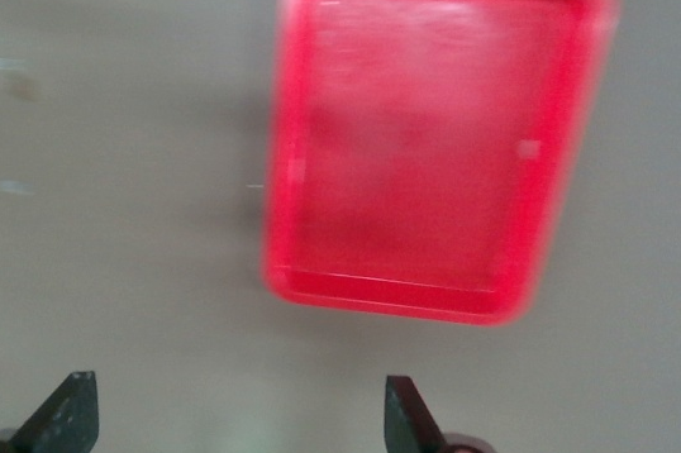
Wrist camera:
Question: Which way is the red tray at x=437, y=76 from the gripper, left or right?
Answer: right

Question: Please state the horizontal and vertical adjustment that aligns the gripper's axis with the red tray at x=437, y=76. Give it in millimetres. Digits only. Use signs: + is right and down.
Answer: [158, -146]

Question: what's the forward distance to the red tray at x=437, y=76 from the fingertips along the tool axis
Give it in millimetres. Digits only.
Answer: 298

